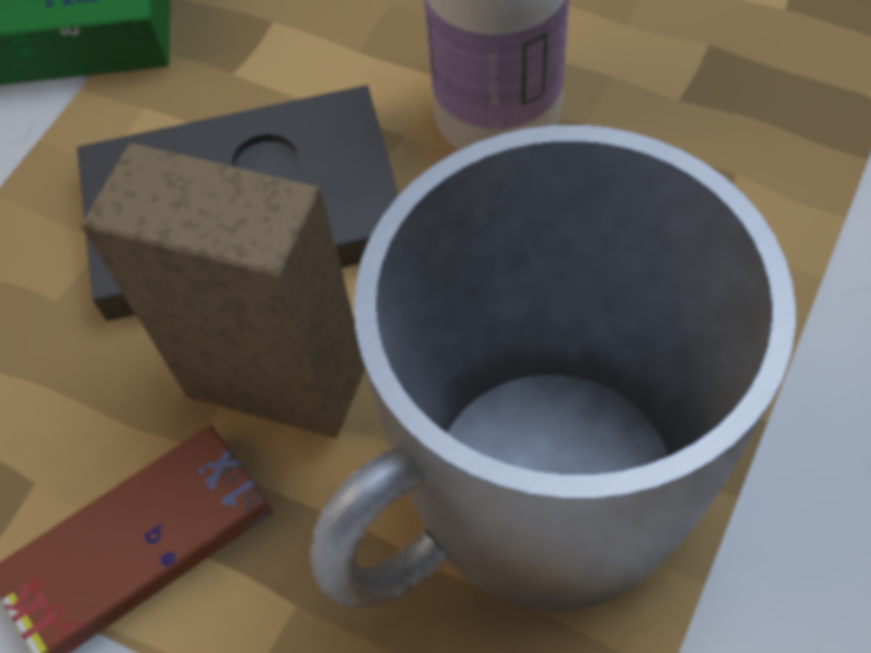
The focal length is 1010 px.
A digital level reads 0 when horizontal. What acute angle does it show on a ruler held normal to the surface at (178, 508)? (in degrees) 90
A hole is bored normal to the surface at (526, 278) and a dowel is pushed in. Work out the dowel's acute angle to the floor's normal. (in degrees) 87
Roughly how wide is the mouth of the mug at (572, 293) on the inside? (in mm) 81
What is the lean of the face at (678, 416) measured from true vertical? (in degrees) 6
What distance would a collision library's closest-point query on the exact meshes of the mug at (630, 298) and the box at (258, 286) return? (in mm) 21
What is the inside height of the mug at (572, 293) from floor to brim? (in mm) 98
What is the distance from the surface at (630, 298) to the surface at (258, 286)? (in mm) 98
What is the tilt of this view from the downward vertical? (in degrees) 32
